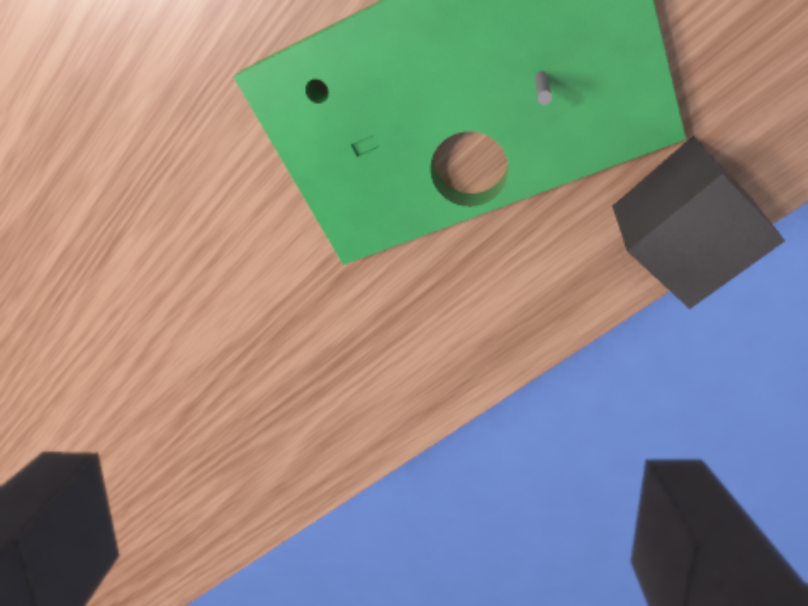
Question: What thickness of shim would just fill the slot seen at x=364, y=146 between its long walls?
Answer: 0.7 cm

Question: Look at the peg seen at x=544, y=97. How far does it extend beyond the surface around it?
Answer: 3.8 cm

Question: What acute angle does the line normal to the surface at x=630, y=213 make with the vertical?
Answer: 90°

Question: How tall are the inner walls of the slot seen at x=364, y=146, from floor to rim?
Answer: 0.4 cm

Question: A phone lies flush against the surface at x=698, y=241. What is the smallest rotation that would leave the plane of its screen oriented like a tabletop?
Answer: 0°

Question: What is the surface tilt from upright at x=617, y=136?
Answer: 90°

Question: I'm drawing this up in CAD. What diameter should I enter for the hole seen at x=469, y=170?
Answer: 4.3 cm

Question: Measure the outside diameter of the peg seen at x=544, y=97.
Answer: 0.6 cm

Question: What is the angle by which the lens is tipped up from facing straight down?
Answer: 34°

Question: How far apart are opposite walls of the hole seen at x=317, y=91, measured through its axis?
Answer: 1.3 cm

